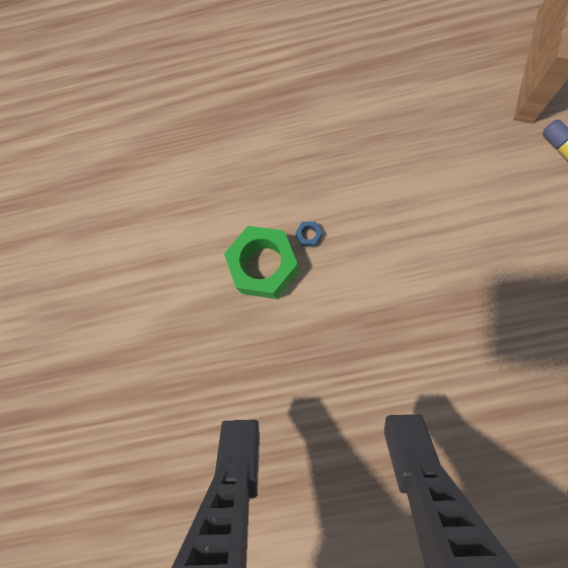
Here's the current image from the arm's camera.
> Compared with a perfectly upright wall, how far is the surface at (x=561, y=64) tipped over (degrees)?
0
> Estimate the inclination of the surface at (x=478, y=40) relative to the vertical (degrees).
90
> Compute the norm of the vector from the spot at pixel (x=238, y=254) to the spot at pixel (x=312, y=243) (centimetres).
3.1
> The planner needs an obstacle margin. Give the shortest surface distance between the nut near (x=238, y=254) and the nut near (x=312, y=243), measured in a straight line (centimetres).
0.4
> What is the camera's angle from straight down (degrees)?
14
